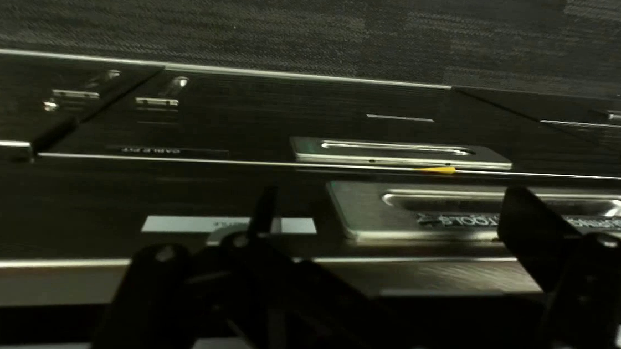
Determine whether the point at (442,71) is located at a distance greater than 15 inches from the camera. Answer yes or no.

yes

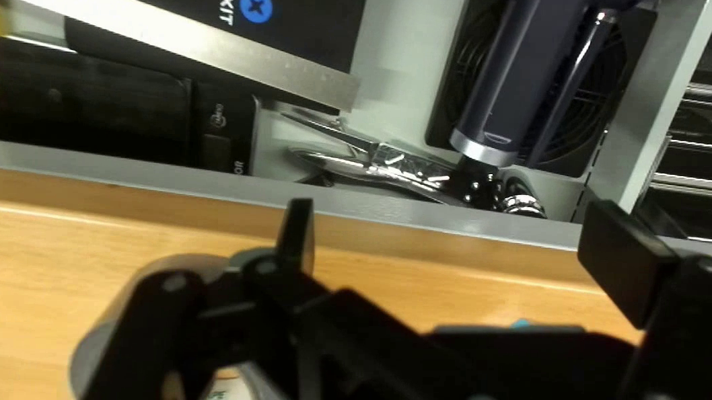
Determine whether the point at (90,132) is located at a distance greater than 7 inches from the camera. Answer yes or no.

yes

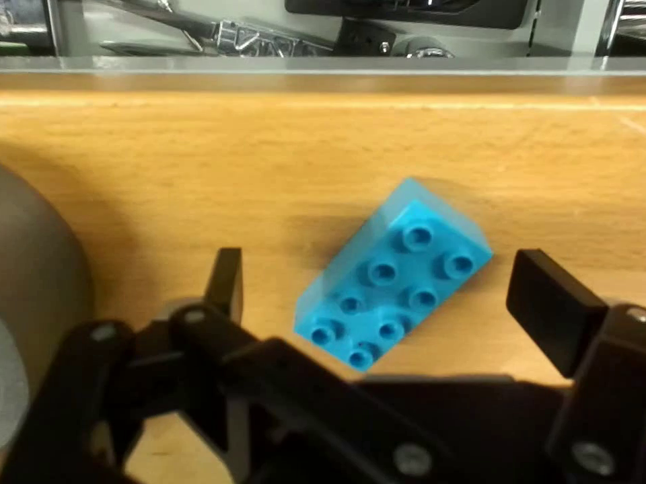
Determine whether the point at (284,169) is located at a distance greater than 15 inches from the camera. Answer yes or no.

no

